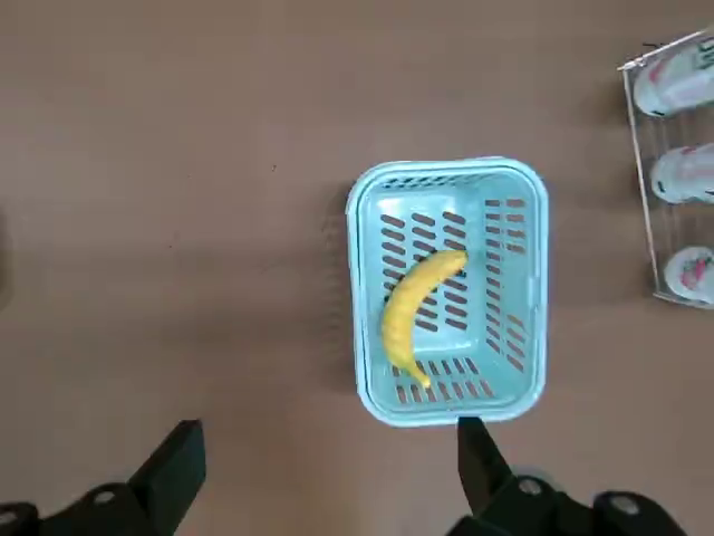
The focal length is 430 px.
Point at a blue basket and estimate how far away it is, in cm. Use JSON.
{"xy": [480, 326], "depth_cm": 59.3}
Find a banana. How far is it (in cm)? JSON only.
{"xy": [442, 265], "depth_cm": 56.7}
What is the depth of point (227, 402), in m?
0.610
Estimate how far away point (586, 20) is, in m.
0.551
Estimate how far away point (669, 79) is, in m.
0.450
